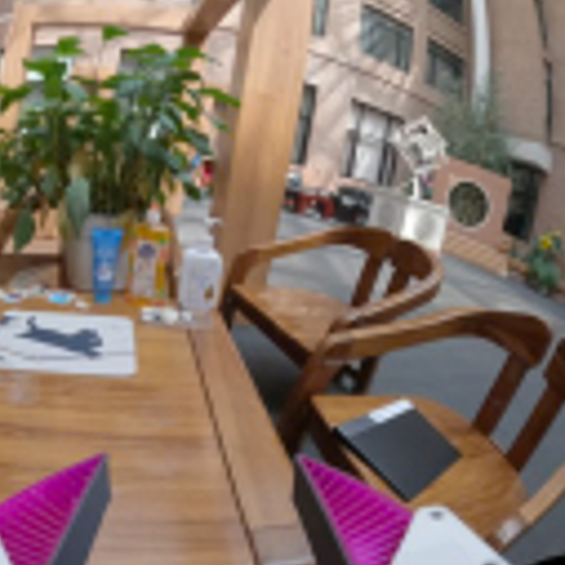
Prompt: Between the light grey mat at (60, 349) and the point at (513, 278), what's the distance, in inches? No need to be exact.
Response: 334 inches.

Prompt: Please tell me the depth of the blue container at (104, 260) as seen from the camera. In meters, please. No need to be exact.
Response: 0.74 meters.

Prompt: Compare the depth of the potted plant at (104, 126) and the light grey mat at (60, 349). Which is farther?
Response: The potted plant.

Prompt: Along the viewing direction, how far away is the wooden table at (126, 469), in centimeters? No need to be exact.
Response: 37 centimeters.

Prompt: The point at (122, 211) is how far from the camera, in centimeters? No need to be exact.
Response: 116 centimeters.

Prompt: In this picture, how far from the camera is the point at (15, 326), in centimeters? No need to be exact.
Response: 57 centimeters.

